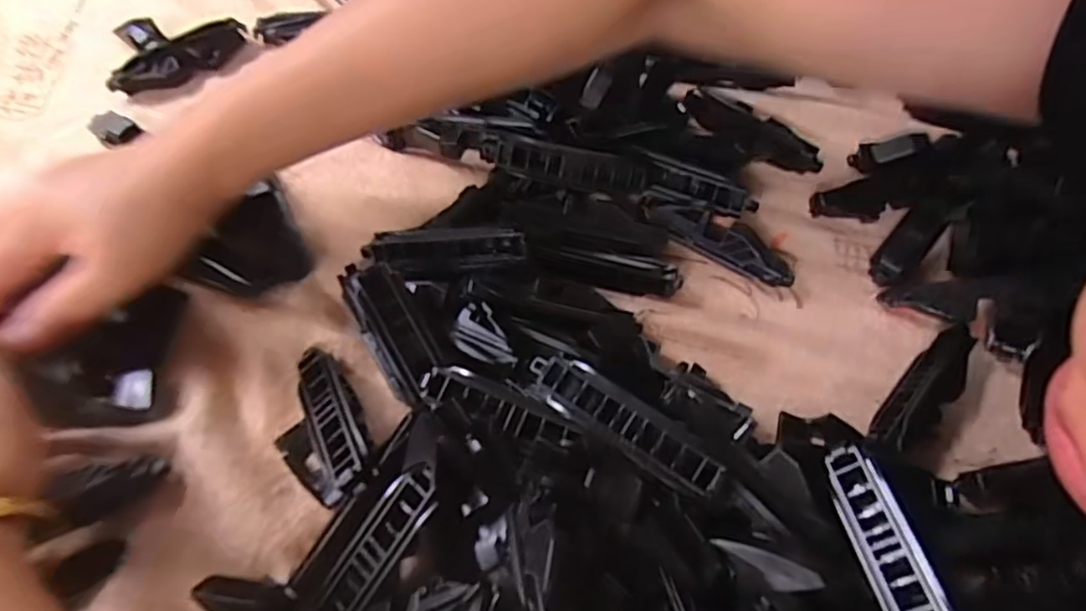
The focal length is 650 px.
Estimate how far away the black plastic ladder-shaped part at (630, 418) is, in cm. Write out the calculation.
Edge pixels: (538, 363), (718, 485)
Real span ≈ 8.1 cm
Apparent span = sqrt((718 - 538)^2 + (485 - 363)^2) = 217 px
Distance from the camera = focal length * real span / apparent span = 650 * 8.1 / 217 = 24.3 cm
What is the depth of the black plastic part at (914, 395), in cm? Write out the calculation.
Edge pixels: (966, 324), (875, 441)
Real span ≈ 6.5 cm
Apparent span = sqrt((966 - 875)^2 + (441 - 324)^2) = 148 px
Distance from the camera = focal length * real span / apparent span = 650 * 6.5 / 148 = 28.5 cm
